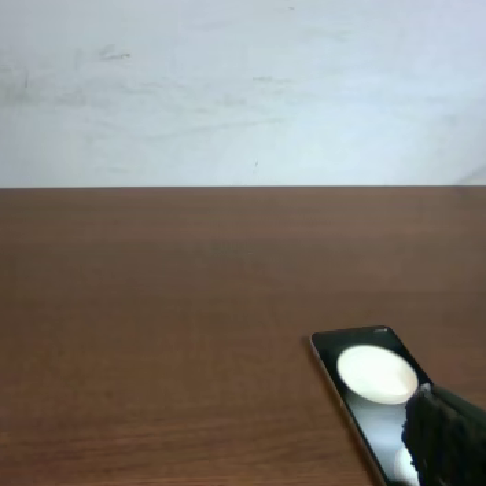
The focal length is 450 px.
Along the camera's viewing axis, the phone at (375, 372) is 32.5 cm out.
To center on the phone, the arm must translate right.
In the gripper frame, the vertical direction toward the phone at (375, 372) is down.
